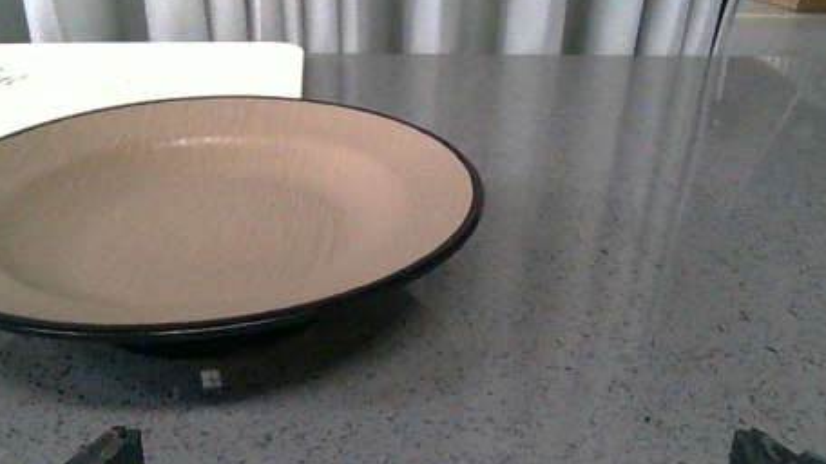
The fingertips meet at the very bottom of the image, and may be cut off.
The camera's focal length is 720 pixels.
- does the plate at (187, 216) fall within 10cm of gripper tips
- nope
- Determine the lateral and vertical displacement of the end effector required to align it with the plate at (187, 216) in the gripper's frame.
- left: 8.8cm, down: 6.6cm
